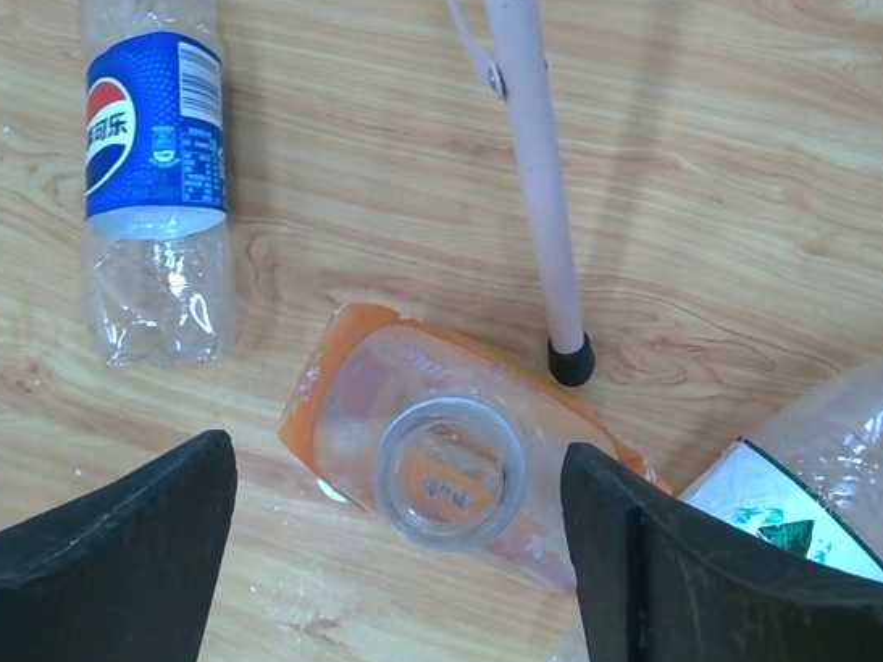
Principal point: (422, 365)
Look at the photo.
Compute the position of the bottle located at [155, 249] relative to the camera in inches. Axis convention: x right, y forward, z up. -4.5, 11.6, 1.9
